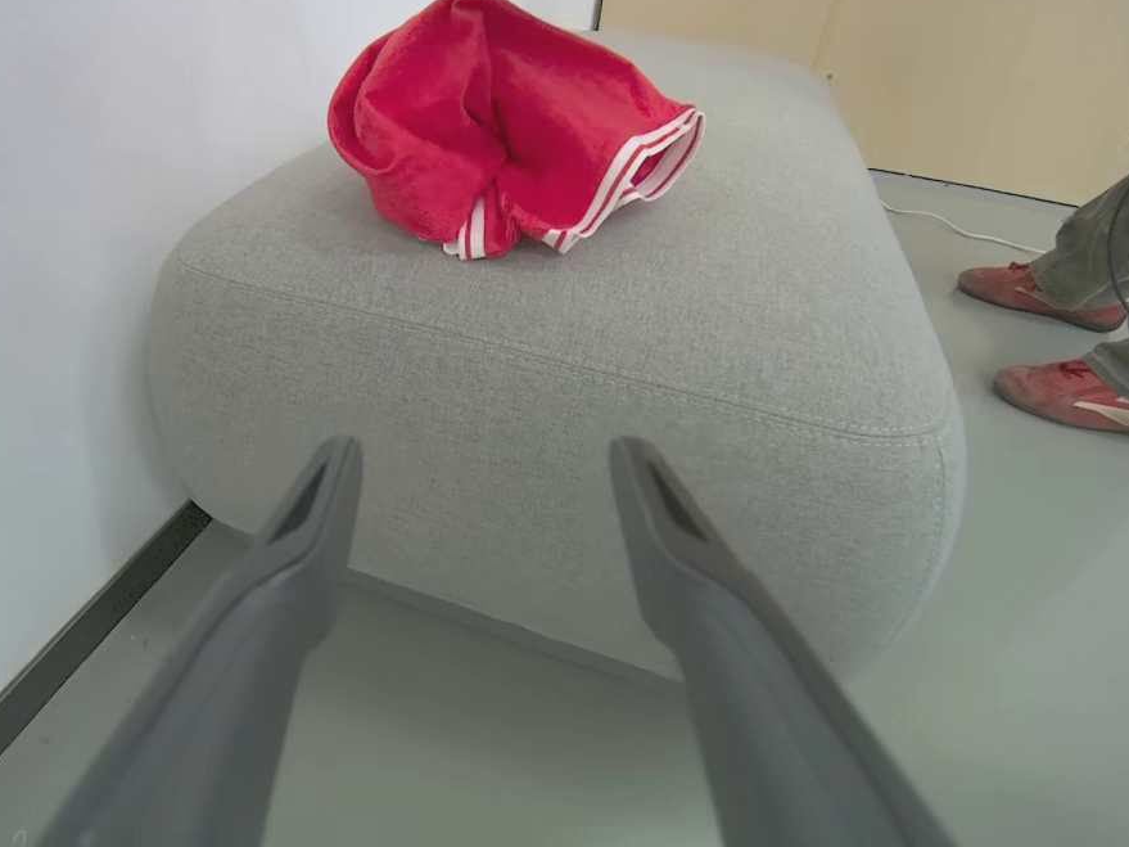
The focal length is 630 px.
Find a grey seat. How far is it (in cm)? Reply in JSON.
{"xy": [578, 346], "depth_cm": 35.4}
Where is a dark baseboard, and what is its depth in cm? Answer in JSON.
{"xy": [53, 667], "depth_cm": 48.6}
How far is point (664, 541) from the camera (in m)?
0.09
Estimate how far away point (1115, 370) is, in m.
0.80
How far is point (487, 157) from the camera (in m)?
0.40
